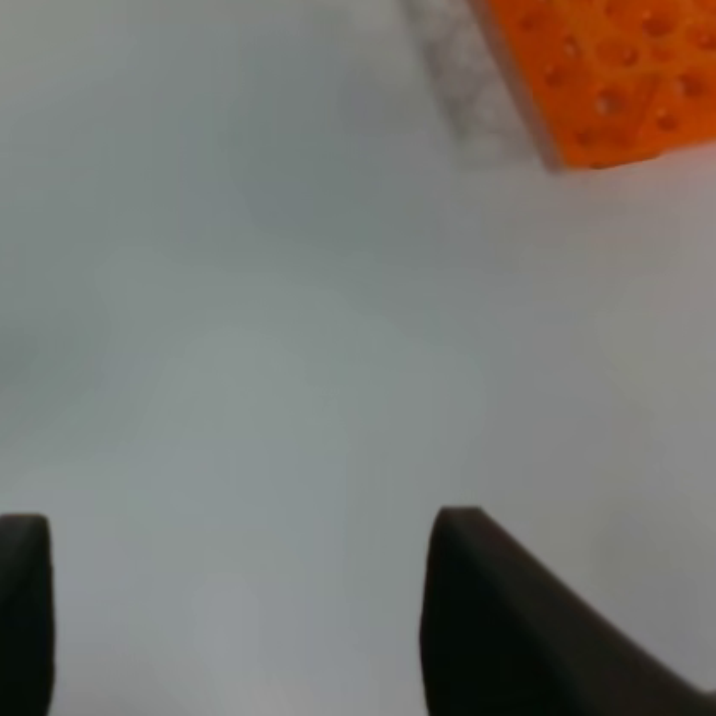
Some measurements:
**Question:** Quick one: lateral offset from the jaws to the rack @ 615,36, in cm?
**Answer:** right by 15.0

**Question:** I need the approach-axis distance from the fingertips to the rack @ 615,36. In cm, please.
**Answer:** 30.5

